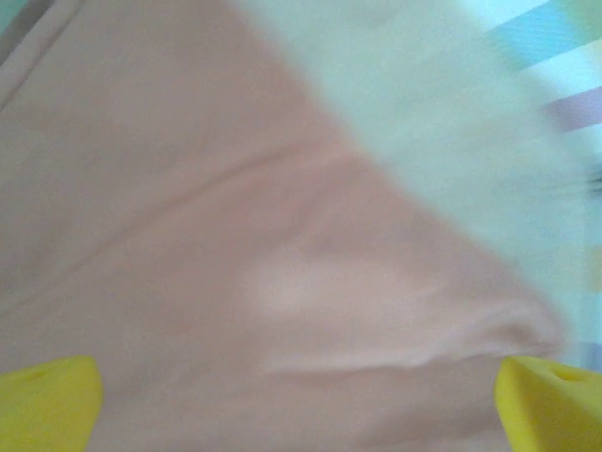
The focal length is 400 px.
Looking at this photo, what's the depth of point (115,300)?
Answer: About 19.9 cm from the camera.
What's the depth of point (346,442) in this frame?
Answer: Roughly 29.0 cm from the viewpoint.
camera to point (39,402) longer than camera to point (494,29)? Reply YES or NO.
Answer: NO
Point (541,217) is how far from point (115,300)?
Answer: Roughly 56.0 cm.
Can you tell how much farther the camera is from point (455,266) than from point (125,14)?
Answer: Looks like 18.8 cm.
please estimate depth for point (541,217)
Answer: I'd say 55.3 cm.
